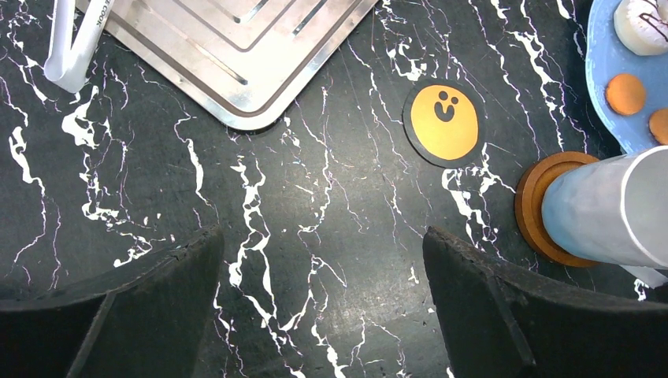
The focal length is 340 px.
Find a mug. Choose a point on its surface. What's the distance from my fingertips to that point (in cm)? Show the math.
Where the fingertips would meet: at (322, 233), depth: about 14.9 cm
Mug: at (606, 208), depth: about 24.0 cm
Forward = object depth - fingertip depth = 24.0 - 14.9 = 9.1 cm
Right of the fingertips: about 20.2 cm
Down from the fingertips: about -0.6 cm
Total distance = sqrt(forward^2 + right^2 + down^2) = sqrt(9.1^2 + 20.2^2 + (-0.6)^2) = 22.2 cm
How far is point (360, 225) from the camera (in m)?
0.313
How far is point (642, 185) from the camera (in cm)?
25.4
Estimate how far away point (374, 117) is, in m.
0.327
